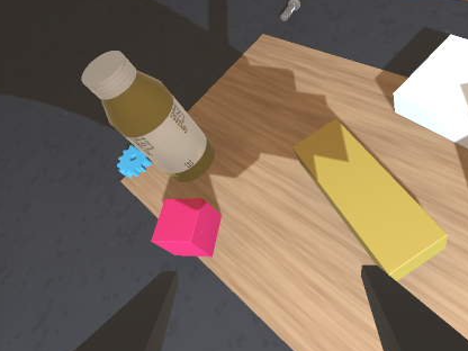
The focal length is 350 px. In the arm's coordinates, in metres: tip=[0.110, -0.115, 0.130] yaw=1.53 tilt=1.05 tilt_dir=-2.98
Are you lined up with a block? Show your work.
Block: pixel (370, 201)
Going straight down, the gripper lands at: (332, 323)
Gap right in the picture ≈ 0.035 m
Gap up in the picture ≈ 0.059 m
Picture right, in the arm's axes = (cos(yaw), sin(yaw)) = (cos(1.53), sin(1.53)) = (0.041, 0.999)
Picture up, in the arm's axes = (-sin(yaw), cos(yaw)) = (-0.999, 0.041)
Move = gap right · picture right + gap up · picture up = 0.035 · (0.041, 0.999) + 0.059 · (-0.999, 0.041) = (-0.058, 0.037) m
Goal = tip + move = (0.110, -0.115) + (-0.058, 0.037) = (0.052, -0.078) m
Length of the move = √((-0.058)² + 0.037²) = 0.069 m
Lined up (within 0.02 m)? 0.069 ≥ 0.02, so no
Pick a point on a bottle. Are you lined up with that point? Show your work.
Bottle: pixel (149, 117)
Going straight down, the gripper lands at: (332, 323)
Gap right in the picture ≈ -0.092 m
Gap up in the picture ≈ 0.120 m
Picture right, in the arm's axes = (cos(yaw), sin(yaw)) = (cos(1.53), sin(1.53)) = (0.041, 0.999)
Picture up, in the arm's axes = (-sin(yaw), cos(yaw)) = (-0.999, 0.041)
Move = gap right · picture right + gap up · picture up = -0.092 · (0.041, 0.999) + 0.120 · (-0.999, 0.041) = (-0.124, -0.087) m
Goal = tip + move = (0.110, -0.115) + (-0.124, -0.087) = (-0.014, -0.202) m
Length of the move = √((-0.124)² + (-0.087)²) = 0.151 m
Lined up (within 0.02 m)? 0.151 ≥ 0.02, so no
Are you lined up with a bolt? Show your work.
Bolt: pixel (291, 8)
Going straight down, the gripper lands at: (332, 323)
Gap right in the picture ≈ -0.004 m
Gap up in the picture ≈ 0.299 m
Picture right, in the arm's axes = (cos(yaw), sin(yaw)) = (cos(1.53), sin(1.53)) = (0.041, 0.999)
Picture up, in the arm's axes = (-sin(yaw), cos(yaw)) = (-0.999, 0.041)
Move = gap right · picture right + gap up · picture up = -0.004 · (0.041, 0.999) + 0.299 · (-0.999, 0.041) = (-0.299, 0.008) m
Goal = tip + move = (0.110, -0.115) + (-0.299, 0.008) = (-0.189, -0.107) m
Length of the move = √((-0.299)² + 0.008²) = 0.299 m
Lined up (within 0.02 m)? 0.299 ≥ 0.02, so no
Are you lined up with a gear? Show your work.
Gear: pixel (133, 162)
Going straight down, the gripper lands at: (332, 323)
Gap right in the picture ≈ -0.161 m
Gap up in the picture ≈ 0.144 m
Picture right, in the arm's axes = (cos(yaw), sin(yaw)) = (cos(1.53), sin(1.53)) = (0.041, 0.999)
Picture up, in the arm's axes = (-sin(yaw), cos(yaw)) = (-0.999, 0.041)
Move = gap right · picture right + gap up · picture up = -0.161 · (0.041, 0.999) + 0.144 · (-0.999, 0.041) = (-0.150, -0.155) m
Goal = tip + move = (0.110, -0.115) + (-0.150, -0.155) = (-0.040, -0.270) m
Length of the move = √((-0.150)² + (-0.155)²) = 0.216 m
Lined up (within 0.02 m)? 0.216 ≥ 0.02, so no
